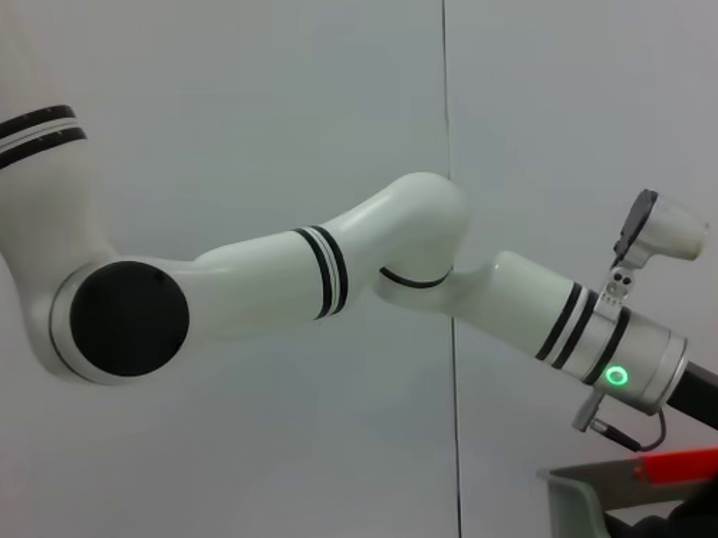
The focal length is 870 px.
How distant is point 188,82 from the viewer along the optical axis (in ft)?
2.613

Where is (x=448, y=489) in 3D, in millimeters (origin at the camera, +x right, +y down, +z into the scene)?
(80, 198, 776)

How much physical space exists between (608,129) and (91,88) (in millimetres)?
471

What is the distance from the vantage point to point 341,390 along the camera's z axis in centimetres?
77.9

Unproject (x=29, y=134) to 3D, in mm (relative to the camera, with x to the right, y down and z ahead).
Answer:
(-170, -70, 457)

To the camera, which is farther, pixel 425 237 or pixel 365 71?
pixel 365 71

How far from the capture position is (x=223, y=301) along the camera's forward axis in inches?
19.13

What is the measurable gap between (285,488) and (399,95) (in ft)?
1.223

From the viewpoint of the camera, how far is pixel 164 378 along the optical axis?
2.515 ft

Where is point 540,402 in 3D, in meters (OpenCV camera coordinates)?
(0.166, 0.122, 0.789)

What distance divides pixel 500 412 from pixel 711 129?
0.330 metres

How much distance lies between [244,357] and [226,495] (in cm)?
12.1

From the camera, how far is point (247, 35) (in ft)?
2.641

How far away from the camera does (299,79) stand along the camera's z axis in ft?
2.643

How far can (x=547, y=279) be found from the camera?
59.7 cm

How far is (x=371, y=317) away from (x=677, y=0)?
16.46 inches

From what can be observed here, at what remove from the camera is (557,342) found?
1.927 ft

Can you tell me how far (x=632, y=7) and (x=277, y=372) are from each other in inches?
18.74

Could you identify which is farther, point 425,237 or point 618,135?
point 618,135

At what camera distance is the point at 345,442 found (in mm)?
775
